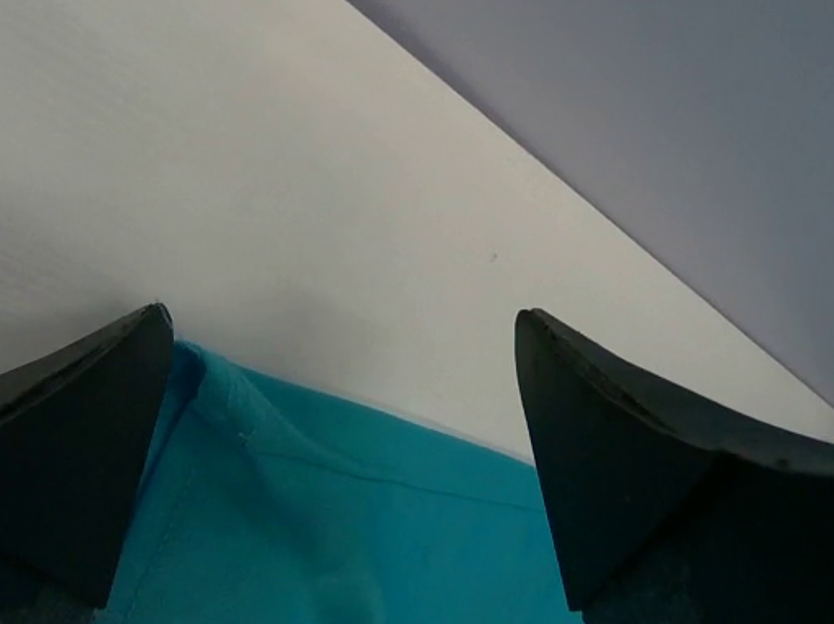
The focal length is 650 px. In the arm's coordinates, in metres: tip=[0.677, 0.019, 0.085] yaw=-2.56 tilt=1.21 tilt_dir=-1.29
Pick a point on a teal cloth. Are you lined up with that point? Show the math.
Teal cloth: at (299, 508)
Spot straight below the gripper: (234, 332)
Offset right in the picture: about 0.025 m
Offset up in the picture: about -0.053 m
Picture right, in the arm's axes = (cos(yaw), sin(yaw)) = (cos(-2.56), sin(-2.56)) = (-0.836, -0.549)
Picture up, in the arm's axes = (-sin(yaw), cos(yaw)) = (0.549, -0.836)
Move = offset right * picture right + offset up * picture up = 0.025 * (-0.836, -0.549) + (-0.053) * (0.549, -0.836) = (-0.050, 0.031) m
Target = tip + move = (0.677, 0.019) + (-0.050, 0.031) = (0.627, 0.050) m
Distance to move = sqrt((-0.050)^2 + 0.031^2) = 0.059 m
Lined up (within 0.02 m)? 0.059 >= 0.02, so no
